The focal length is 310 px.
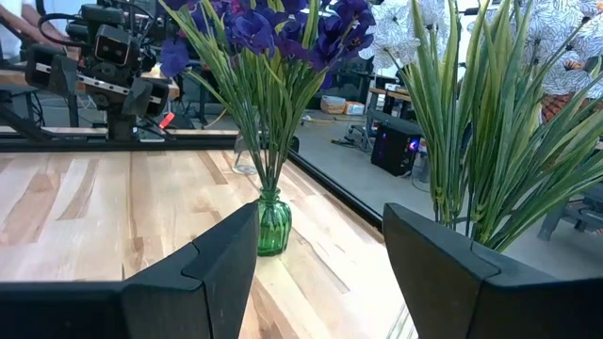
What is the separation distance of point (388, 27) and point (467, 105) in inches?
2.99

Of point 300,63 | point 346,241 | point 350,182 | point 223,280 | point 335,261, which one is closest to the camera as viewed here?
point 223,280

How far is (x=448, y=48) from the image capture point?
19.7 centimetres

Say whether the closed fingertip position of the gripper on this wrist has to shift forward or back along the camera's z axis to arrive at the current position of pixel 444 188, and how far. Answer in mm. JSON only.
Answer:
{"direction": "forward", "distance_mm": 104}

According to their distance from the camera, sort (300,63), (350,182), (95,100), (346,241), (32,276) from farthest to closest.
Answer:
(350,182) > (95,100) > (346,241) > (32,276) > (300,63)

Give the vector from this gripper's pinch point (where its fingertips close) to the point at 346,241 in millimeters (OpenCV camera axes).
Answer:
(58, 92, 344)

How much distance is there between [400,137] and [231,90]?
328.5 cm

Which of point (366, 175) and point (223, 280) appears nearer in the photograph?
point (223, 280)

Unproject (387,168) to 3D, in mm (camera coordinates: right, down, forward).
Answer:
(1012, 15, 3528)

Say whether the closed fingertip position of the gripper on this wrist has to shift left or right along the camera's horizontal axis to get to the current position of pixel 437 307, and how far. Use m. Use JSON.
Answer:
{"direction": "right", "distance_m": 0.023}

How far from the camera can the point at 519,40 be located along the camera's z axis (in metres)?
0.18

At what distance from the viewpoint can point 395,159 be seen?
3432 mm

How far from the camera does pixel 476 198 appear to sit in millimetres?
205

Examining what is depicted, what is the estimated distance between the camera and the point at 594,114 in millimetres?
194

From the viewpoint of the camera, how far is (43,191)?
455 millimetres

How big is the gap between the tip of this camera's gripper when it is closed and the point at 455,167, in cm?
13.8

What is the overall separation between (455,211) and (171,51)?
11.20 inches

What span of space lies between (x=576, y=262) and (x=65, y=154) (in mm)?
2987

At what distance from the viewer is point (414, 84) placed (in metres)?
0.21

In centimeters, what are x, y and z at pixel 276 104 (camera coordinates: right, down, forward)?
(-2.3, -6.0, 29.6)

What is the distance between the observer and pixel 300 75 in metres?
0.28

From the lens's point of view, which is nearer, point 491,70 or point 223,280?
point 223,280

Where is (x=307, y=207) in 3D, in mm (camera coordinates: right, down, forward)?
(13, 71, 535)

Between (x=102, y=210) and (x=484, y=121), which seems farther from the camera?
(x=102, y=210)

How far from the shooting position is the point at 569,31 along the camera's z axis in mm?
193

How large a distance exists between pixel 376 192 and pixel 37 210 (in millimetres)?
2629

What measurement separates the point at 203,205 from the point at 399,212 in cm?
43.9
